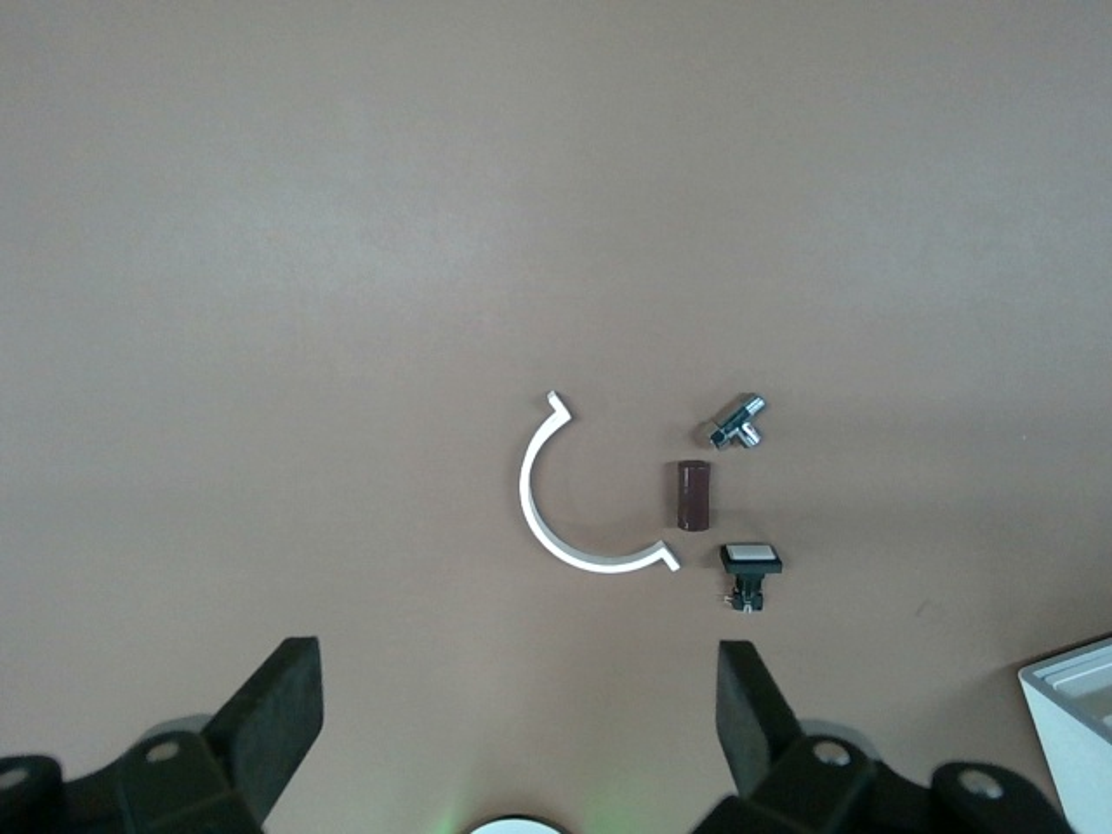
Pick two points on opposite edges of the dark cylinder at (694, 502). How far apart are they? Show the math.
Physical span ≈ 6.4 cm
Endpoints: (694, 461), (694, 530)
Span in the image = 530 - 461 = 69 px
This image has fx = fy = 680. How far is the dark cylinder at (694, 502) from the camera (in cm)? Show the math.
Distance = focal length * physical span / span in the image = 680 * 6.4 / 69 = 63.1 cm
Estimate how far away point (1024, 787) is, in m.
0.097
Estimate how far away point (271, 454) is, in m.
0.637
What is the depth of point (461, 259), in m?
0.603
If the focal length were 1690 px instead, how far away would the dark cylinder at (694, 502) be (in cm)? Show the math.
Distance = focal length * physical span / span in the image = 1690 * 6.4 / 69 = 156.8 cm
